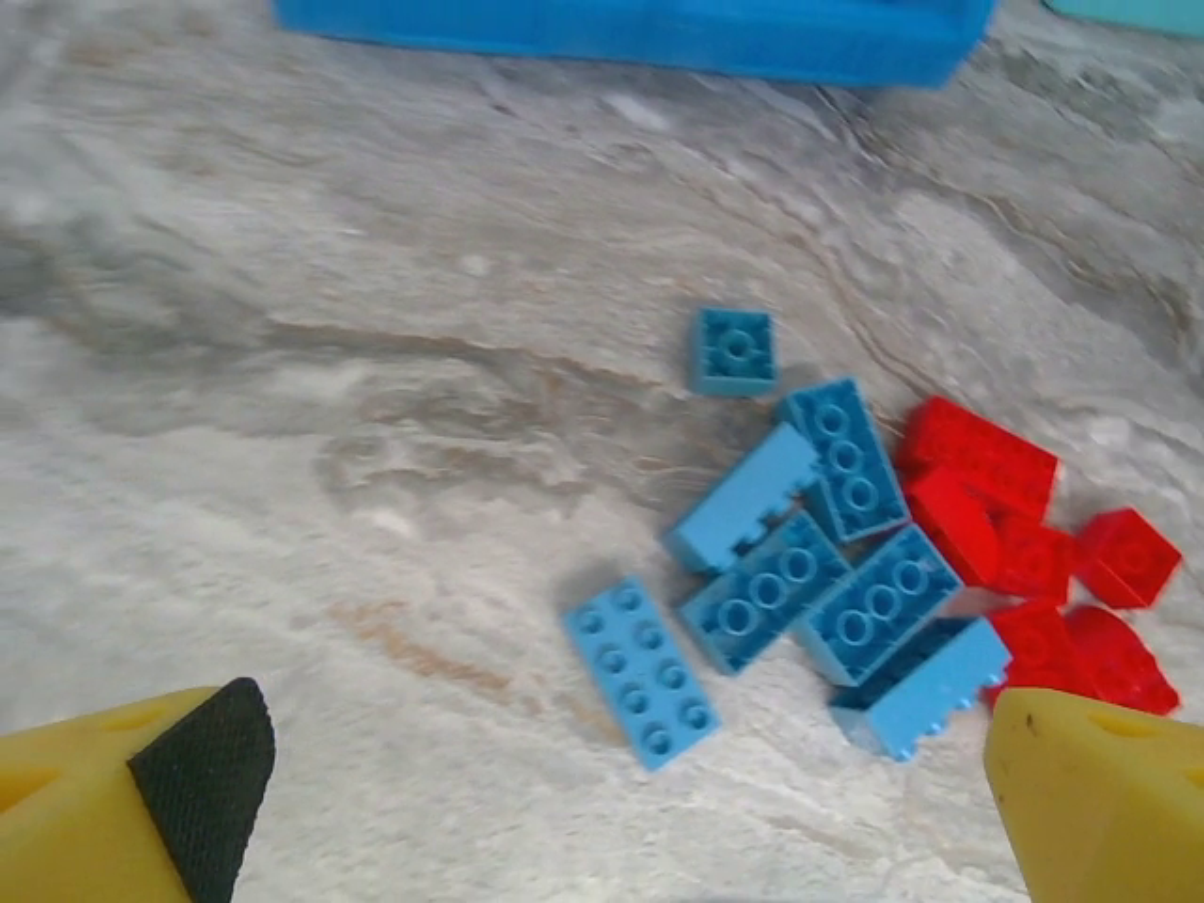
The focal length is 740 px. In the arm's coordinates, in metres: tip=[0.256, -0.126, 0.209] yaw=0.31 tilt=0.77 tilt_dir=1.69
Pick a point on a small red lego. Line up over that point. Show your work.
Small red lego: pixel (947, 512)
Spot straight below the gripper: (529, 699)
Error right in the image ≈ 0.160 m
Error up in the image ≈ 0.068 m
Image right, in the arm's axes = (cos(yaw), sin(yaw)) = (cos(0.31), sin(0.31)) = (0.952, 0.305)
Image up, in the arm's axes = (-sin(yaw), cos(yaw)) = (-0.305, 0.952)
Move = error right × image right + error up × image up = 0.160 × (0.952, 0.305) + 0.068 × (-0.305, 0.952) = (0.132, 0.114) m
Goal = tip + move = (0.256, -0.126) + (0.132, 0.114) = (0.388, -0.012) m
Distance to move = √(0.132² + 0.114²) = 0.174 m
Lined up before the move (within 0.02 m)? 0.174 ≥ 0.02, so no
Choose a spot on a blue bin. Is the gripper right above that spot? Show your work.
Blue bin: pixel (824, 42)
Spot straight below the gripper: (529, 699)
Error right in the image ≈ 0.122 m
Error up in the image ≈ 0.282 m
Image right, in the arm's axes = (cos(yaw), sin(yaw)) = (cos(0.31), sin(0.31)) = (0.952, 0.305)
Image up, in the arm's axes = (-sin(yaw), cos(yaw)) = (-0.305, 0.952)
Move = error right × image right + error up × image up = 0.122 × (0.952, 0.305) + 0.282 × (-0.305, 0.952) = (0.030, 0.306) m
Goal = tip + move = (0.256, -0.126) + (0.030, 0.306) = (0.286, 0.180) m
Distance to move = √(0.030² + 0.306²) = 0.307 m
Lined up (within 0.02 m)? 0.307 ≥ 0.02, so no
